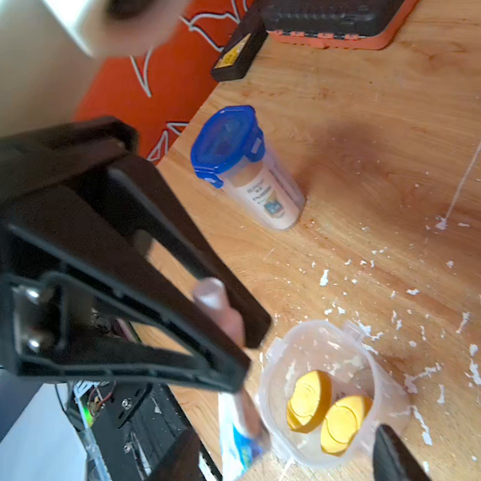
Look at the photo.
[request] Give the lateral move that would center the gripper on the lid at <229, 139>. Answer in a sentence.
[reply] Relative to the jaws, the side-to-side position of the lid at <229, 139> is 6.4 cm to the left.
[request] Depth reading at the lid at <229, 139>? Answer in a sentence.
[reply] Measured from the camera, the lid at <229, 139> is 35.3 cm away.
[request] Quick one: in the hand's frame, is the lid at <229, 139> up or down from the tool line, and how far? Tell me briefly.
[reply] Shift 3.2 cm up.
